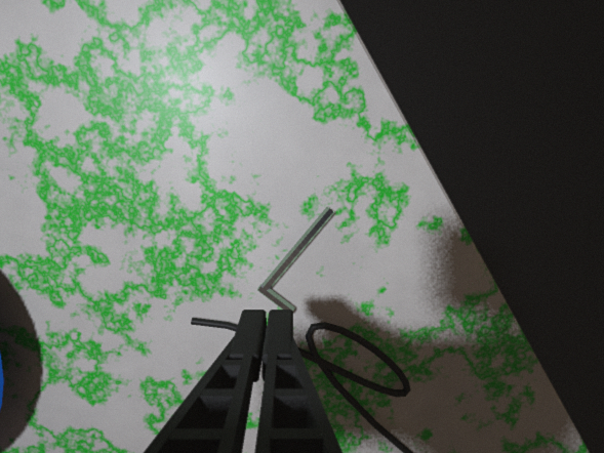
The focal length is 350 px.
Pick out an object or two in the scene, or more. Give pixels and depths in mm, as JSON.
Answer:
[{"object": "hex key", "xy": [291, 258], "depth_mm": 207}]

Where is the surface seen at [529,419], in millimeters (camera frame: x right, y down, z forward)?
(150, 127, 236)

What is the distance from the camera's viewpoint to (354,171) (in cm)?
20.2

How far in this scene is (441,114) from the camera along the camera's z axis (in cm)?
110.5

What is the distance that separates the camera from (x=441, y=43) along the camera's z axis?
106.3 cm

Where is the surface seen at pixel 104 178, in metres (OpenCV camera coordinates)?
(-0.115, -0.028, 0.201)

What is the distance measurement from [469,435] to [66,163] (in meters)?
0.31

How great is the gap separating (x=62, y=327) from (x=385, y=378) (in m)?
0.21

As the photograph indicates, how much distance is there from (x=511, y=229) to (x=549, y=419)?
109.1 centimetres

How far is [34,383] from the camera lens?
228 millimetres

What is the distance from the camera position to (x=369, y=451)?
0.24 metres

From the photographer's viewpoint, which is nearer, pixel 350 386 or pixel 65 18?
pixel 65 18

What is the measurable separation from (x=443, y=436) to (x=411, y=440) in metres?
0.02

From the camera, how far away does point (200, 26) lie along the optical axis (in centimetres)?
18.6

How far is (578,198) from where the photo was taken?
1.16 metres

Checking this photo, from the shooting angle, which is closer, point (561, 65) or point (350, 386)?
point (350, 386)

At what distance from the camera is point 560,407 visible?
0.23m

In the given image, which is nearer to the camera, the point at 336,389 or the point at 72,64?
the point at 72,64
